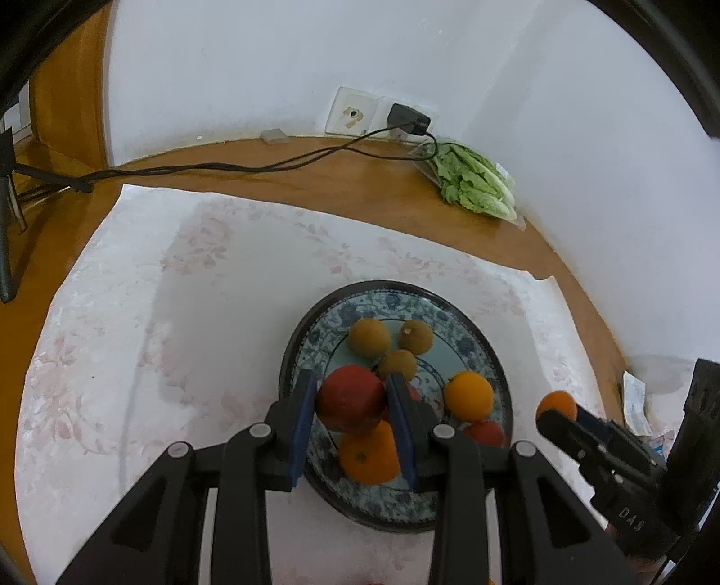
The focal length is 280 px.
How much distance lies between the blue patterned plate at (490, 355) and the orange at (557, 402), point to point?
7.7 centimetres
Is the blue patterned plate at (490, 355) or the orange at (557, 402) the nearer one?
the orange
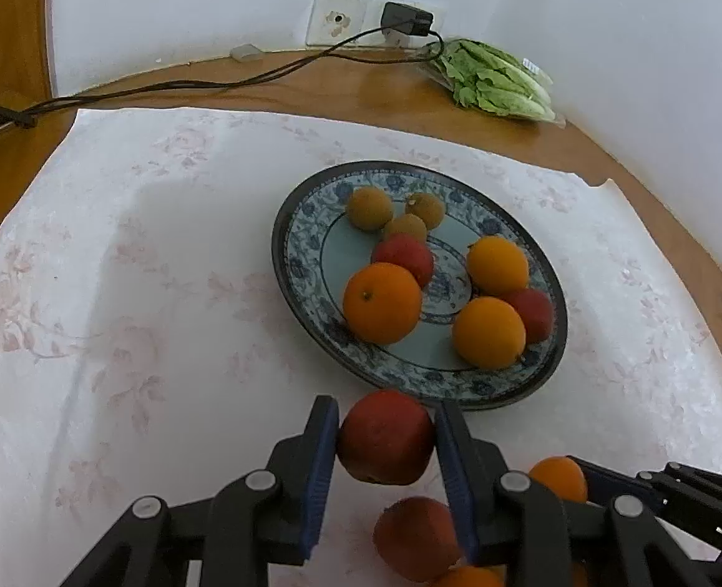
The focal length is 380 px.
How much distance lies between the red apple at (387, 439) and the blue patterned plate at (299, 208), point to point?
14.3 centimetres
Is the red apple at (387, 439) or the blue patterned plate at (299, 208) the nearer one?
the red apple
